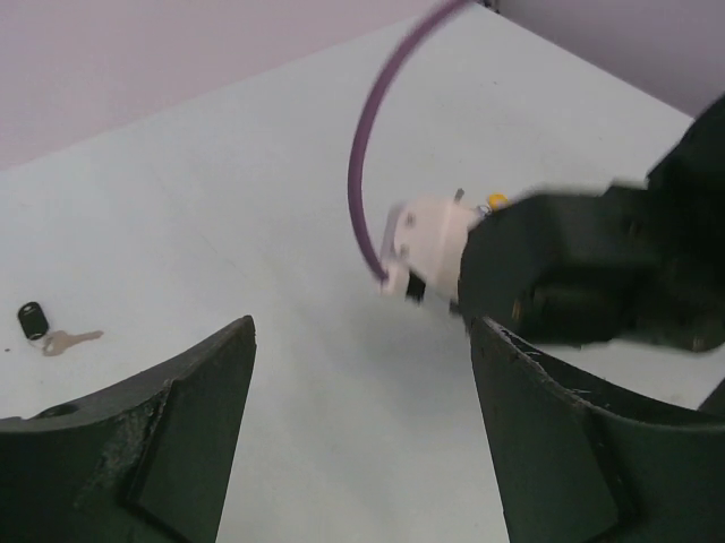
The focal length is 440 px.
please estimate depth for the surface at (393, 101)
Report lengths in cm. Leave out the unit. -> 65.3
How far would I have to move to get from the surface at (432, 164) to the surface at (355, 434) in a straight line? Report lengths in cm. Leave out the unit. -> 35.6
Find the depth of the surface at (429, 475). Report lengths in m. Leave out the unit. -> 0.361
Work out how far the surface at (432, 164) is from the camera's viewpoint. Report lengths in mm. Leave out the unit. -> 575
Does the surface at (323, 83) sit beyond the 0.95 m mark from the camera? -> Nope.
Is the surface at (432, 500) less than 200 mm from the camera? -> Nope.
